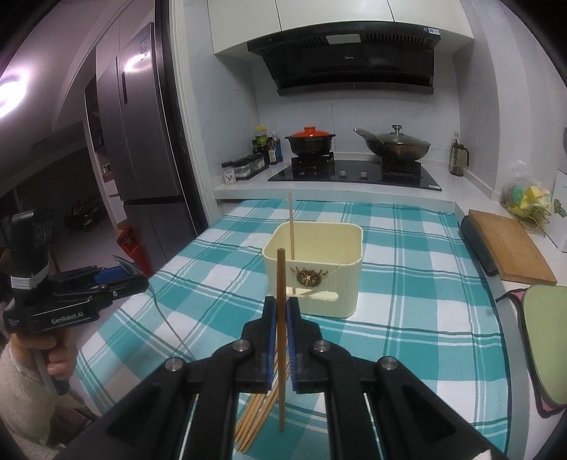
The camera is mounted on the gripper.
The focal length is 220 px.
Imagine someone sliding the fridge @ (141, 141) over to the cream square utensil holder @ (315, 265). Right or left, in the image?
Answer:
right
To get the cream square utensil holder @ (315, 265) to the fridge @ (141, 141), which way does it have to go in the frame: down or up?
Answer:
up
Hey, quick question: would the cream square utensil holder @ (315, 265) be too wide for the gripper if the fingers open to 0.07 meters?
Answer:
yes
If the robot picked up the cream square utensil holder @ (315, 265) and carried it to the fridge @ (141, 141), would that object end up farther from the camera or closer to it than where it started?
Answer:
farther
